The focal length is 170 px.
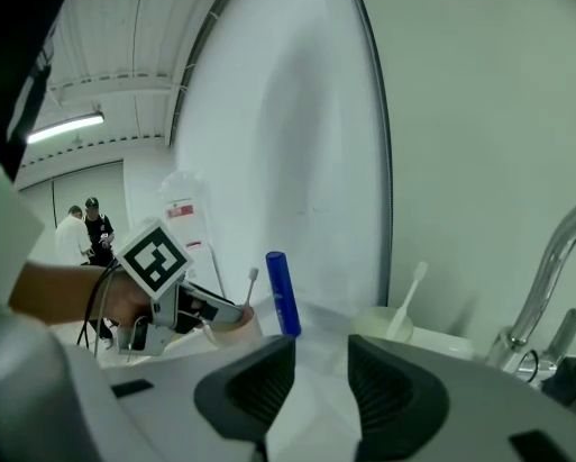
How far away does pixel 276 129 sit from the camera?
400mm

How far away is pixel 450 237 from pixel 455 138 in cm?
19.8

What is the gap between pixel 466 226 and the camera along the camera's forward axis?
215 millimetres

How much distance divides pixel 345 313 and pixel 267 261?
0.175 meters

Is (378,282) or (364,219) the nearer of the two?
(364,219)

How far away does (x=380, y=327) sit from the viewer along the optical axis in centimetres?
17.4

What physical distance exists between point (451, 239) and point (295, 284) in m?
0.375

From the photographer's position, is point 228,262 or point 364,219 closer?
point 364,219

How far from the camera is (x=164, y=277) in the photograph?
0.174m

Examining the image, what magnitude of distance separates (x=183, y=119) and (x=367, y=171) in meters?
2.323

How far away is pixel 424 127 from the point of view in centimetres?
25.3

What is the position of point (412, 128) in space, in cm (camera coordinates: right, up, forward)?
(25.0, 22.7, 27.5)

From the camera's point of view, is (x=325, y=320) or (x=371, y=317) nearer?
(x=371, y=317)

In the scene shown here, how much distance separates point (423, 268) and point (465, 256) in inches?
7.19

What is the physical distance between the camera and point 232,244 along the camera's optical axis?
2.525ft

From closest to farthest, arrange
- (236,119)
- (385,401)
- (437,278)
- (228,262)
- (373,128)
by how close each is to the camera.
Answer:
(385,401) < (437,278) < (373,128) < (236,119) < (228,262)

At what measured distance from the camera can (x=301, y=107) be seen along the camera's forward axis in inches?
12.81

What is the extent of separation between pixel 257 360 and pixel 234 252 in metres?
0.750

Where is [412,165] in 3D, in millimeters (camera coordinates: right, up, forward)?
(253, 145, 289)

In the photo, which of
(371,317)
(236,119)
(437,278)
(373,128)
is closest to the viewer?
(371,317)

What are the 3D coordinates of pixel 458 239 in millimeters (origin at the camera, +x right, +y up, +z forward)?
(327, -8, 229)

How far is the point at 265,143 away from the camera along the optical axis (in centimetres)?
44.5

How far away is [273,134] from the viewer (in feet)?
1.355
